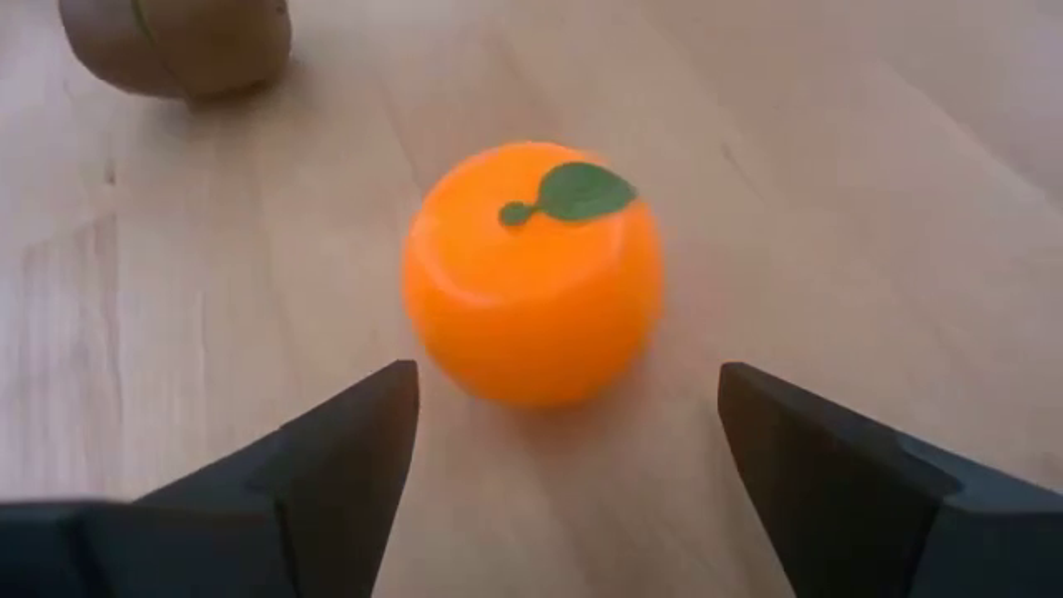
Q: If an ultrasonic sensor beside the lens pinged both, which echo would return last: the fruit near (171, 49) or the toy orange near (533, 264)?
A: the fruit
Q: Reading the image from left to right, which do you come to first, the fruit near (171, 49) or the toy orange near (533, 264)?
A: the fruit
Q: When the fruit near (171, 49) and the toy orange near (533, 264) are slid together sideways, which edge of the toy orange near (533, 264) makes contact, left or right?
A: left
